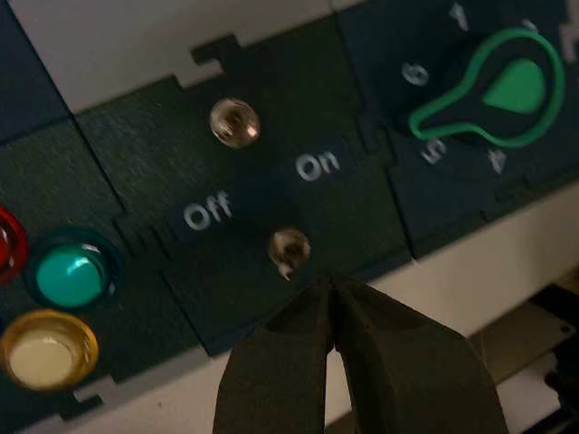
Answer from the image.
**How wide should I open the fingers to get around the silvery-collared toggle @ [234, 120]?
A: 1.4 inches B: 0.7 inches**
B

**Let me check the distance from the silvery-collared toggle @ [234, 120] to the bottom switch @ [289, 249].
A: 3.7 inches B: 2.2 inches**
B

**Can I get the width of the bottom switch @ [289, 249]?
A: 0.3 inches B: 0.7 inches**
B

